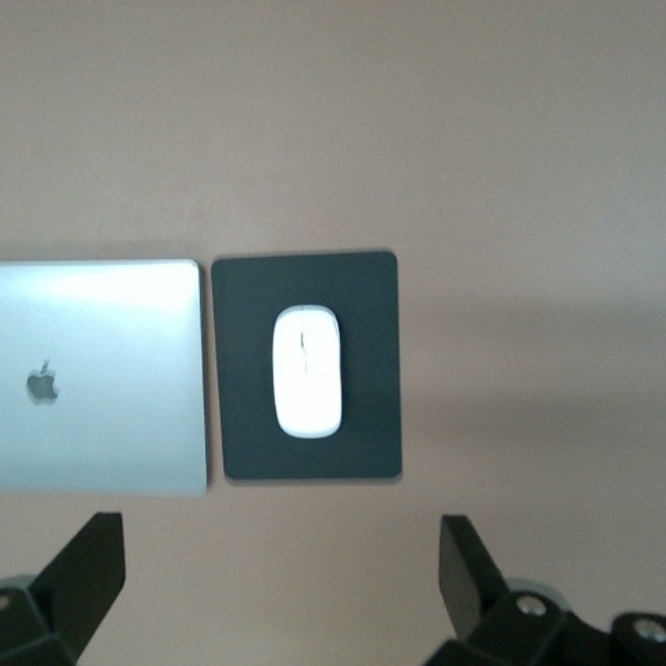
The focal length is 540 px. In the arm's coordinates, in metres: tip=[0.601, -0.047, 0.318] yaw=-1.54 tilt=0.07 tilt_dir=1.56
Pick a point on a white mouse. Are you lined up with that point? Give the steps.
White mouse: at (305, 354)
Where the gripper would land: (326, 382)
Gap right in the image ~ -0.017 m
Gap up in the image ~ 0.025 m
Image right, in the arm's axes = (cos(yaw), sin(yaw)) = (cos(-1.54), sin(-1.54)) = (0.031, -1.000)
Image up, in the arm's axes = (-sin(yaw), cos(yaw)) = (1.000, 0.031)
Move = gap right * image right + gap up * image up = -0.017 * (0.031, -1.000) + 0.025 * (1.000, 0.031) = (0.024, 0.018) m
New position = tip + move = (0.601, -0.047) + (0.024, 0.018) = (0.625, -0.029) m
Length of the move = sqrt(0.024**2 + 0.018**2) = 0.030 m
Lined up (within 0.02 m)? 0.030 >= 0.02, so no
